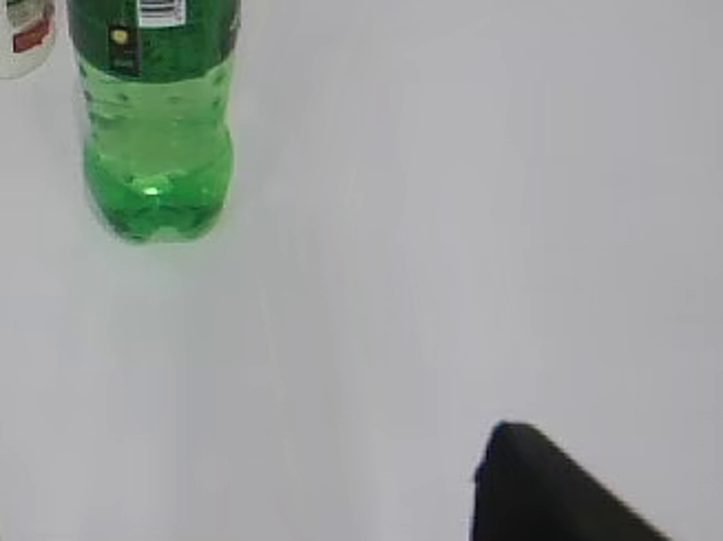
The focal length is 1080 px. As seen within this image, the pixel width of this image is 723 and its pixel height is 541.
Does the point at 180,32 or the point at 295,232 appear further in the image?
the point at 295,232

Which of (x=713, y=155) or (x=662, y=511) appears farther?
(x=713, y=155)

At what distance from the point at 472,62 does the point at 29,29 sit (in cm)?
19.9

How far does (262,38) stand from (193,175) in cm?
12.7

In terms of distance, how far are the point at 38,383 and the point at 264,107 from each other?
6.54 inches

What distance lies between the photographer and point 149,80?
35.5 centimetres

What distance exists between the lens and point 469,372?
40.4cm

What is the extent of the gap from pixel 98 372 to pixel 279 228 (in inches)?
3.79

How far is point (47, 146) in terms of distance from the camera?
0.449 meters

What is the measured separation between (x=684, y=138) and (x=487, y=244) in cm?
11.3

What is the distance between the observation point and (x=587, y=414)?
399 millimetres

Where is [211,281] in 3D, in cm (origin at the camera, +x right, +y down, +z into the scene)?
(-5.8, 0.4, 41.5)

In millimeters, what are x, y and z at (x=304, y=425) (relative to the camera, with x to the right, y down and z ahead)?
(-20, 55, 382)

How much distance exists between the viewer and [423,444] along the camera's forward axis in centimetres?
38.3

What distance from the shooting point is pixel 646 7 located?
1.790ft

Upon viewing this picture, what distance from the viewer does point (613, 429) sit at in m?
0.397

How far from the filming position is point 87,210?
430mm

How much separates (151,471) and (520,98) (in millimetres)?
243

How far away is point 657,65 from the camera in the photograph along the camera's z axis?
0.521 m

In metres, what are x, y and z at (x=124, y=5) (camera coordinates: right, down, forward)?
(-0.073, -0.082, 0.331)

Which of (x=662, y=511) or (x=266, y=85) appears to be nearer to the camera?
(x=662, y=511)
